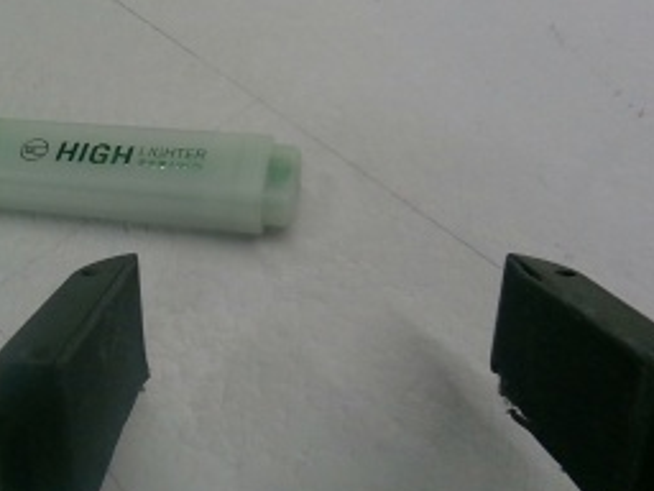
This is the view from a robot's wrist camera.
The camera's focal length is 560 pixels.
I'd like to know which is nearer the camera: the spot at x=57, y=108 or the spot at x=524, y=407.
The spot at x=524, y=407
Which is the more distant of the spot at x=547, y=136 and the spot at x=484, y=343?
The spot at x=547, y=136
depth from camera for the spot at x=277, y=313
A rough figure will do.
129 mm
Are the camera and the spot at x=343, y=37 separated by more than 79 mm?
Yes
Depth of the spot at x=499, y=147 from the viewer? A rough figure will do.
162 mm
